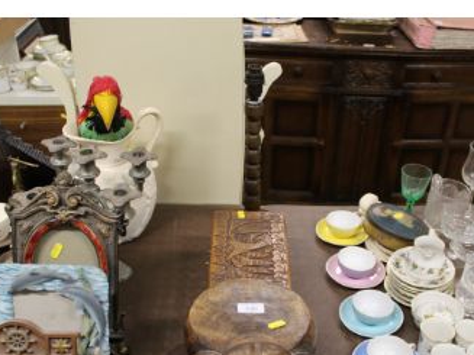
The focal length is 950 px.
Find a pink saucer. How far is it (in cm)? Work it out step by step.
Pixel: (354, 281)
Edge pixels: (326, 271), (381, 280)
Size in pixels = √((381 − 326)² + (280 − 271)²) = 56 px
Real size ≈ 12.4 cm
Distance from the camera = focal length × real size / size in pixels = 950 × 12.4 / 56 = 210.4 cm
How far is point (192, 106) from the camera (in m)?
2.33
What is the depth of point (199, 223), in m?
2.34
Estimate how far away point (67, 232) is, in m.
1.85
